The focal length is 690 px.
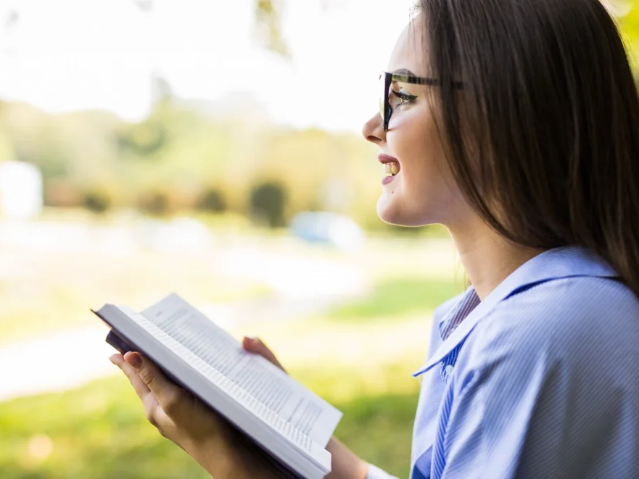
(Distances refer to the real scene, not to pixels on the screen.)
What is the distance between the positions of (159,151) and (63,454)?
1112 centimetres

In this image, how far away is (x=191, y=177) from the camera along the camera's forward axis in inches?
592

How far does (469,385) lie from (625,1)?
194 inches

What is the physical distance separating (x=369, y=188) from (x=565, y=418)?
15370 millimetres

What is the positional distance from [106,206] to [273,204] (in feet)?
12.1

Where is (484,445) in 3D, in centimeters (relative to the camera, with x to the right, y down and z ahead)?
(19, 24, 79)

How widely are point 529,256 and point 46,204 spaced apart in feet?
46.5

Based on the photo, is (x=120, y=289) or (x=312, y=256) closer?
(x=120, y=289)

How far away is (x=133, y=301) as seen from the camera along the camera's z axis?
8.82 meters

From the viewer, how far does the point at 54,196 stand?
1415cm

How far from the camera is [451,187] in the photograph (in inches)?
40.9

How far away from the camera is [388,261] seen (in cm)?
1476

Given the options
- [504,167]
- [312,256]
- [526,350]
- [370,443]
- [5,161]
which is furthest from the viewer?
[312,256]

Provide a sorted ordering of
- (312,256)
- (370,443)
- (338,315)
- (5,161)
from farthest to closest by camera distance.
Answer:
(312,256) → (5,161) → (338,315) → (370,443)

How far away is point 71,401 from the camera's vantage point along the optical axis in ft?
17.2

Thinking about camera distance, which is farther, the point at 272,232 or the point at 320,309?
the point at 272,232

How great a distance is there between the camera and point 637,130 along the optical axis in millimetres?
960

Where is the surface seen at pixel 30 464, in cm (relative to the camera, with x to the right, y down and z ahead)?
(-168, 130, 404)

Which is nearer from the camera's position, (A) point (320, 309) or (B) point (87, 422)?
(B) point (87, 422)

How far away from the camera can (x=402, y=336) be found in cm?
771

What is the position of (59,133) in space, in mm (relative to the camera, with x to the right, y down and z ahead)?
(-5047, -2053, 13504)

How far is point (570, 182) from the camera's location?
905 millimetres

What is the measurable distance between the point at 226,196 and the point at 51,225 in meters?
3.78
